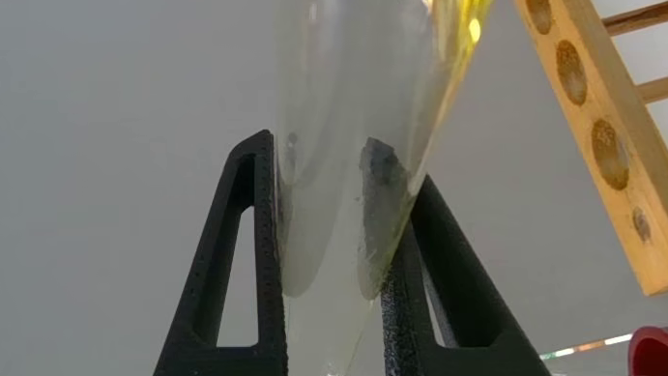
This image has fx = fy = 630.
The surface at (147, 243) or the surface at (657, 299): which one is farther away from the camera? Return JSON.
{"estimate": "surface at (147, 243)"}
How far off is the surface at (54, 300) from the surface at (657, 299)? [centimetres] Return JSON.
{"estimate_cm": 40.1}
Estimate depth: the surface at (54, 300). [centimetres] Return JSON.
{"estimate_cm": 44.7}
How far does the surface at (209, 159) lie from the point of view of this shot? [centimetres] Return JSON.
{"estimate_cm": 46.0}
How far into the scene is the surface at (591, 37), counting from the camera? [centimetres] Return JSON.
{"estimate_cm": 19.8}
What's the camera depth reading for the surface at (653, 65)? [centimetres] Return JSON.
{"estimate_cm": 33.6}
